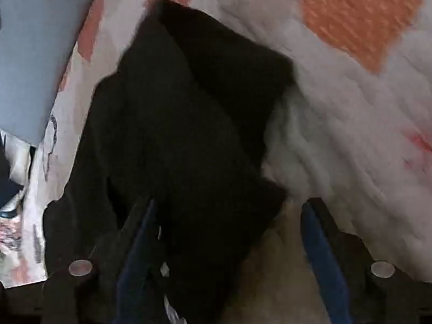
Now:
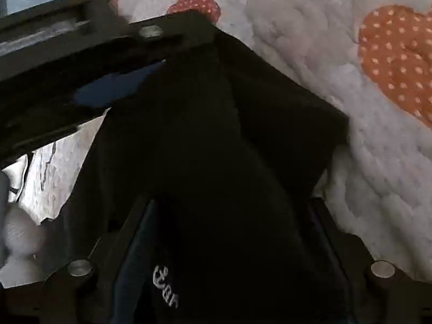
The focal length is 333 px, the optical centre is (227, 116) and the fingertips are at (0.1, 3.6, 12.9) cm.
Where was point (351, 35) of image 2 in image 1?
out of view
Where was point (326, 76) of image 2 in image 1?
[276, 32]
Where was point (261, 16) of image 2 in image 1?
out of view
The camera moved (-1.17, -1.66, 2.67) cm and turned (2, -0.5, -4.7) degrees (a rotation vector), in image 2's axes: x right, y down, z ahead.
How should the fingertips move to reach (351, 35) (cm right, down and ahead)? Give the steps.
In image 1: out of view, so can't triangulate
Depth ≈ 12.3 cm
Right of the camera ≈ 4.9 cm
Down from the camera ≈ -3.2 cm
From the fingertips = (right, down, depth) - fingertips = (4.9, -3.2, 12.3) - (0.1, 3.6, 12.9) = (4.8, -6.8, -0.6) cm
If I closed now, would that point be between the fingertips? no
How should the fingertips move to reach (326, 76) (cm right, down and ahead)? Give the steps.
In image 1: (276, 32)
Lens distortion: small
Corrected for the turn = (276, 32) rotated by (-2, 0.5, 4.7) degrees = (285, 49)
Parallax in x = 285 - 326 = -41 px
Pixels from centre = 285 - 227 = 58 px
Depth = (focal length · move right - pixels from centre · move ahead) / parallax = (333 · (-1.17) - 58 · 2.67) / (-41) = (-389.61 - 154.86) / (-41) = -544.47 / (-41) = 13.3 cm
Right of the camera ≈ 4.1 cm
Down from the camera ≈ -1.7 cm
From the fingertips = (right, down, depth) - fingertips = (4.1, -1.7, 13.3) - (0.1, 3.6, 12.9) = (4.0, -5.3, 0.4) cm
If I closed now, would that point be between the fingertips? no
